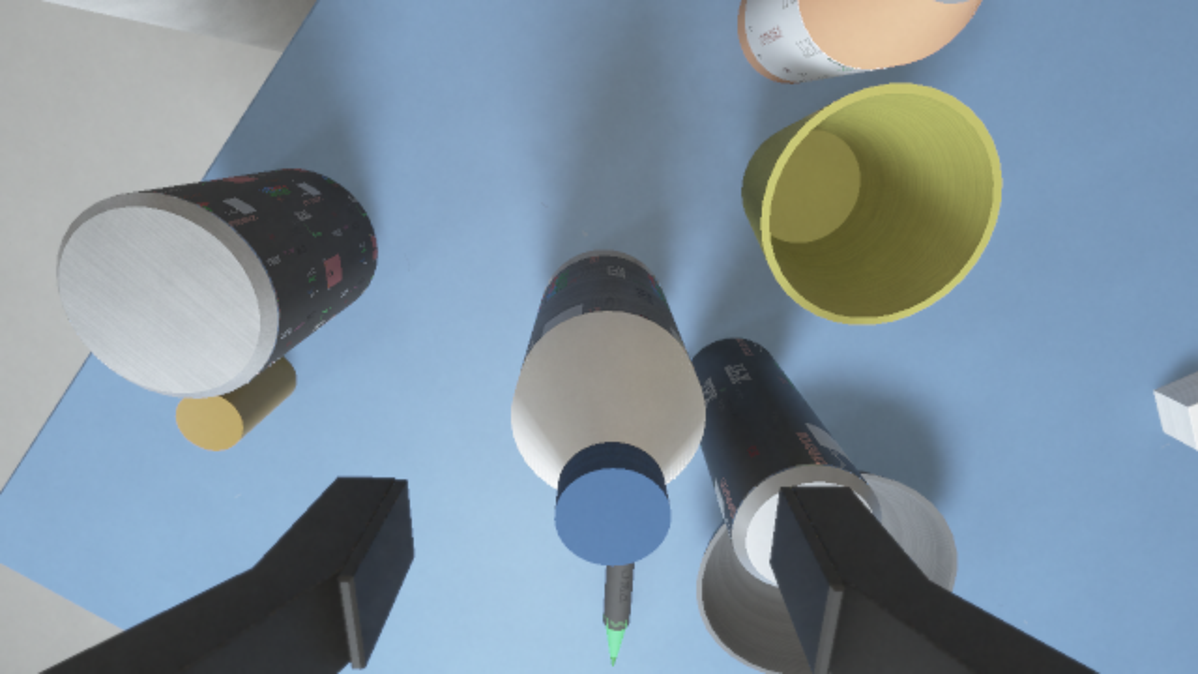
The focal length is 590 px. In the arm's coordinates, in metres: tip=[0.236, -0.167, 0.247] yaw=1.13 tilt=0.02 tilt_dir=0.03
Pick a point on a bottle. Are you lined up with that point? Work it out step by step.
Bottle: at (607, 405)
Going straight down, the gripper lands at: (594, 249)
Error right in the image ≈ 0.004 m
Error up in the image ≈ -0.015 m
Image right, in the arm's axes = (cos(yaw), sin(yaw)) = (cos(1.13), sin(1.13)) = (0.427, 0.904)
Image up, in the arm's axes = (-sin(yaw), cos(yaw)) = (-0.904, 0.427)
Move = error right * image right + error up * image up = 0.004 * (0.427, 0.904) + (-0.015) * (-0.904, 0.427) = (0.015, -0.003) m
Target = tip + move = (0.236, -0.167) + (0.015, -0.003) = (0.251, -0.170) m
Distance to move = sqrt(0.015^2 + (-0.003)^2) = 0.015 m
Lined up (within 0.02 m)? 0.015 < 0.02, so yes
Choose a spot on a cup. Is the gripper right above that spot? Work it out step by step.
Cup: at (875, 203)
Going straight down, the gripper lands at: (594, 249)
Error right in the image ≈ 0.132 m
Error up in the image ≈ 0.029 m
Image right, in the arm's axes = (cos(yaw), sin(yaw)) = (cos(1.13), sin(1.13)) = (0.427, 0.904)
Image up, in the arm's axes = (-sin(yaw), cos(yaw)) = (-0.904, 0.427)
Move = error right * image right + error up * image up = 0.132 * (0.427, 0.904) + 0.029 * (-0.904, 0.427) = (0.030, 0.132) m
Target = tip + move = (0.236, -0.167) + (0.030, 0.132) = (0.266, -0.035) m
Distance to move = sqrt(0.030^2 + 0.132^2) = 0.135 m
Lined up (within 0.02 m)? 0.135 >= 0.02, so no
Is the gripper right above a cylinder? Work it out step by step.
Cylinder: at (234, 409)
Going straight down, the gripper lands at: (594, 249)
Error right in the image ≈ -0.166 m
Error up in the image ≈ -0.067 m
Image right, in the arm's axes = (cos(yaw), sin(yaw)) = (cos(1.13), sin(1.13)) = (0.427, 0.904)
Image up, in the arm's axes = (-sin(yaw), cos(yaw)) = (-0.904, 0.427)
Move = error right * image right + error up * image up = -0.166 * (0.427, 0.904) + (-0.067) * (-0.904, 0.427) = (-0.010, -0.179) m
Target = tip + move = (0.236, -0.167) + (-0.010, -0.179) = (0.226, -0.346) m
Distance to move = sqrt((-0.010)^2 + (-0.179)^2) = 0.179 m
Lined up (within 0.02 m)? 0.179 >= 0.02, so no
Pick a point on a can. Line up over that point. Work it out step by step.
Can: at (762, 446)
Going straight down, the gripper lands at: (594, 249)
Error right in the image ≈ 0.063 m
Error up in the image ≈ -0.049 m
Image right, in the arm's axes = (cos(yaw), sin(yaw)) = (cos(1.13), sin(1.13)) = (0.427, 0.904)
Image up, in the arm's axes = (-sin(yaw), cos(yaw)) = (-0.904, 0.427)
Move = error right * image right + error up * image up = 0.063 * (0.427, 0.904) + (-0.049) * (-0.904, 0.427) = (0.071, 0.036) m
Target = tip + move = (0.236, -0.167) + (0.071, 0.036) = (0.307, -0.131) m
Distance to move = sqrt(0.071^2 + 0.036^2) = 0.080 m
Lined up before the move (within 0.02 m)? 0.080 >= 0.02, so no
